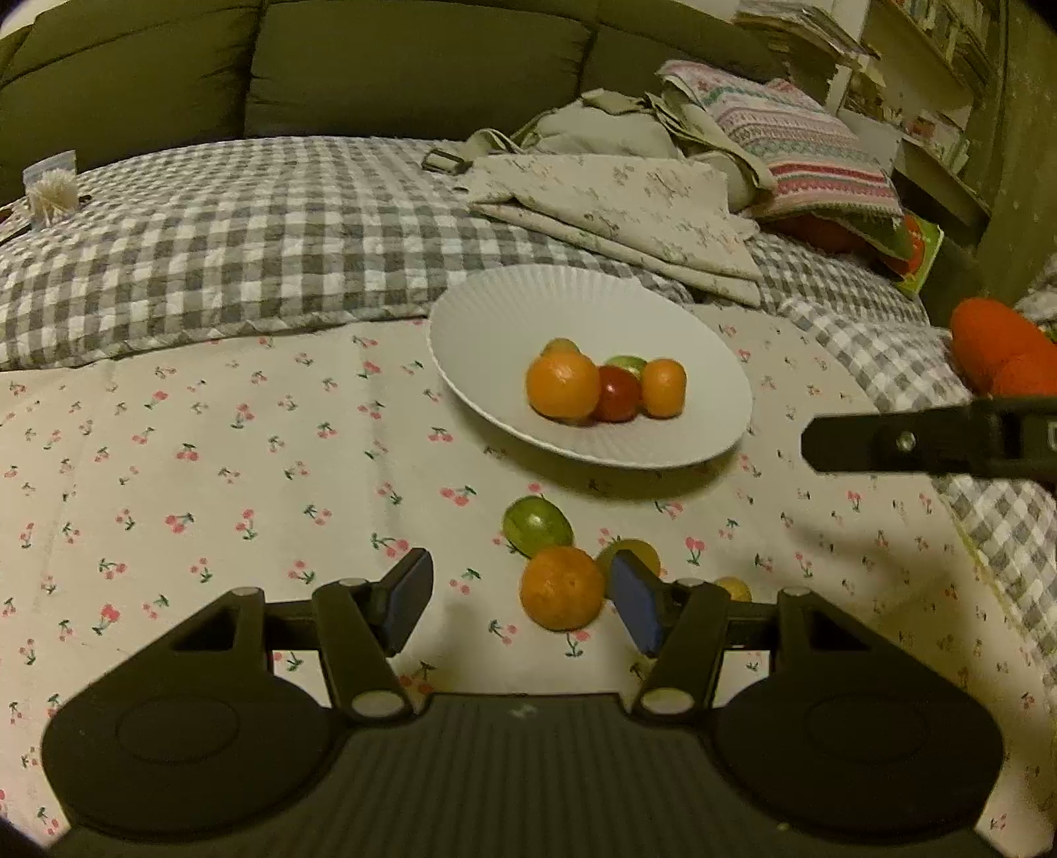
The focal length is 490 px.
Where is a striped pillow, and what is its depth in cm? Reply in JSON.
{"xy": [824, 171], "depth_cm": 50.5}
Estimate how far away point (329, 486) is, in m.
0.240
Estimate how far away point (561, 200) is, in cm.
42.5
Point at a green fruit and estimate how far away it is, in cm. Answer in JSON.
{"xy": [534, 525], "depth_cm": 22.5}
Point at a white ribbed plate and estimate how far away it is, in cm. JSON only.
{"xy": [493, 323], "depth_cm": 33.5}
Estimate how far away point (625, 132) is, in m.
0.569
